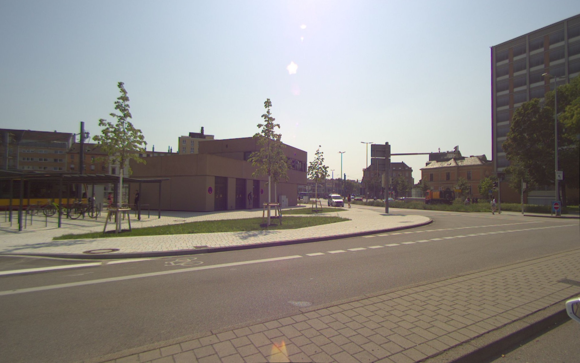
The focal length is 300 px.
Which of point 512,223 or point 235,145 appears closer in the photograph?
point 512,223

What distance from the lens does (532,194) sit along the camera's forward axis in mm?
57135

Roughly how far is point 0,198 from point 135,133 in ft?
69.3

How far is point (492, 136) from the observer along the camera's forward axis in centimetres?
7420

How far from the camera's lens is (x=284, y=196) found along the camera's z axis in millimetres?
36044

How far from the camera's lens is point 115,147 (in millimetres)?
11538

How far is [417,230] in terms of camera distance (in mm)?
11526

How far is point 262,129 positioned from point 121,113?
588 cm

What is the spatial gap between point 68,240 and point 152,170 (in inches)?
721

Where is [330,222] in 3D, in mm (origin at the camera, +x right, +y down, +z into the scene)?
(1876, 1828, 14692)

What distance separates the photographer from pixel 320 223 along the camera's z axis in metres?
14.1

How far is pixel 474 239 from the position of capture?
9.40 meters

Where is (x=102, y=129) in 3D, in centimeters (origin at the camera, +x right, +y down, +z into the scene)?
(-761, -209, 1195)

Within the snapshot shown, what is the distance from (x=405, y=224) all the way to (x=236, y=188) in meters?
18.1

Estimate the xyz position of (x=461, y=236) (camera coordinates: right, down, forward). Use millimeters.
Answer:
(5686, 1692, 10022)

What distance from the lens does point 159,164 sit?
2597cm

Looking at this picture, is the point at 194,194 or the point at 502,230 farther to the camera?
the point at 194,194

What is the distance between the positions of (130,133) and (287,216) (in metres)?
10.3

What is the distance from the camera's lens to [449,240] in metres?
8.95

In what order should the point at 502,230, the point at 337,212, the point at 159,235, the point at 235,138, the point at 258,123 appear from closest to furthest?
the point at 159,235, the point at 502,230, the point at 258,123, the point at 337,212, the point at 235,138

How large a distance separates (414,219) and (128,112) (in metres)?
14.6

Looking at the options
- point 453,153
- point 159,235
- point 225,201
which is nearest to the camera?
point 159,235

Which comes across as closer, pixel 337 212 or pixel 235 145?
pixel 337 212
